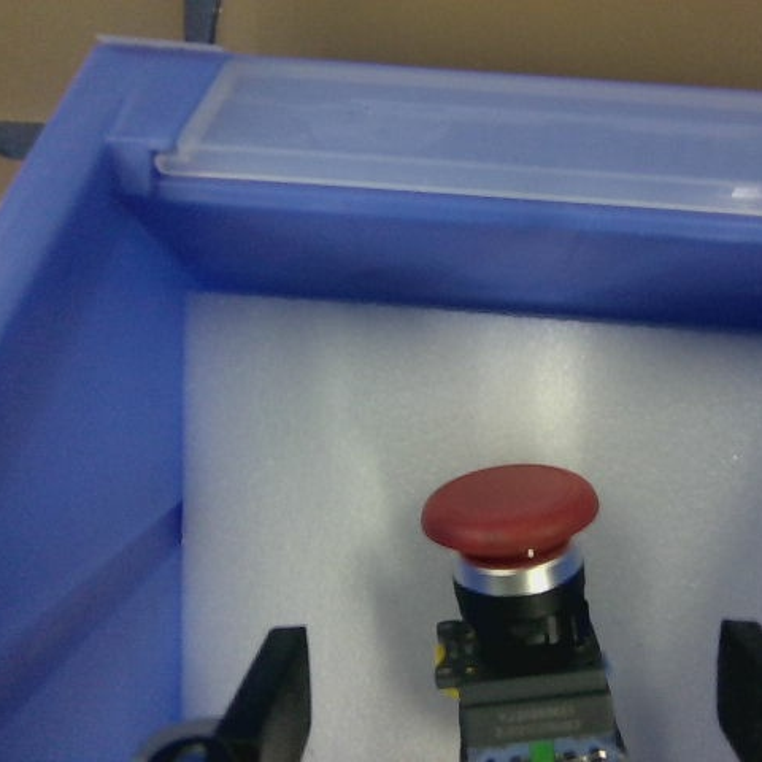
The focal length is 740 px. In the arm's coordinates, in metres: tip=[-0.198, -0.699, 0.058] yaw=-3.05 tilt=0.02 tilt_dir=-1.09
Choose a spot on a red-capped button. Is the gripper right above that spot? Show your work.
Red-capped button: at (504, 515)
Going straight down, the gripper lands at: (510, 646)
Gap right in the picture ≈ 0.000 m
Gap up in the picture ≈ 0.028 m
Picture right, in the arm's axes = (cos(yaw), sin(yaw)) = (cos(-3.05), sin(-3.05)) = (-0.996, -0.091)
Picture up, in the arm's axes = (-sin(yaw), cos(yaw)) = (0.091, -0.996)
Move = gap right × picture right + gap up × picture up = 0.000 × (-0.996, -0.091) + 0.028 × (0.091, -0.996) = (0.003, -0.028) m
Target = tip + move = (-0.198, -0.699) + (0.003, -0.028) = (-0.195, -0.727) m
Length of the move = √(0.003² + (-0.028)²) = 0.028 m
Lined up (within 0.02 m)? 0.028 ≥ 0.02, so no
